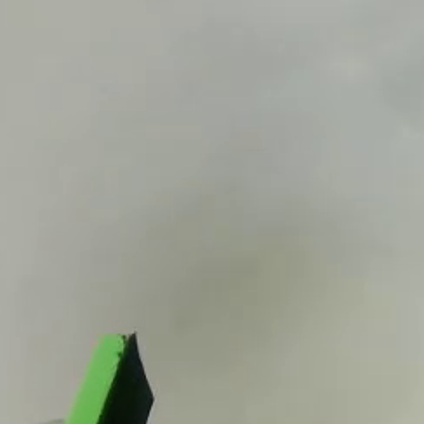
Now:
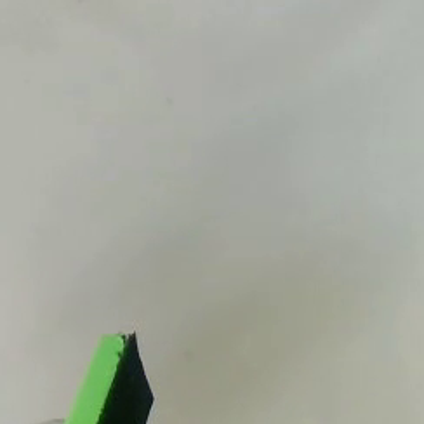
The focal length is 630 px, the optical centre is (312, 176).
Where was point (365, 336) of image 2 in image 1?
[343, 324]
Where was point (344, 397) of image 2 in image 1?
[315, 379]
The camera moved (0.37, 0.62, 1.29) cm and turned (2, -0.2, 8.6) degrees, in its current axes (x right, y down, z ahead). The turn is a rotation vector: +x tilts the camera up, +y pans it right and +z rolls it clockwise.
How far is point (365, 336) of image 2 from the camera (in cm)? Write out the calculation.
Match in image 1: (343, 324)
Lens distortion: small
Corrected for the turn = (343, 324) rotated by (-2, 0.2, -8.6) degrees = (369, 341)
Parallax in y = 341 - 336 = 5 px, too small to triangulate
Depth ≈ 37.9 cm
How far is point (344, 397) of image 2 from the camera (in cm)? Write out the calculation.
Match in image 1: (315, 379)
Lens distortion: too large to triangulate
Depth ≈ 38.1 cm
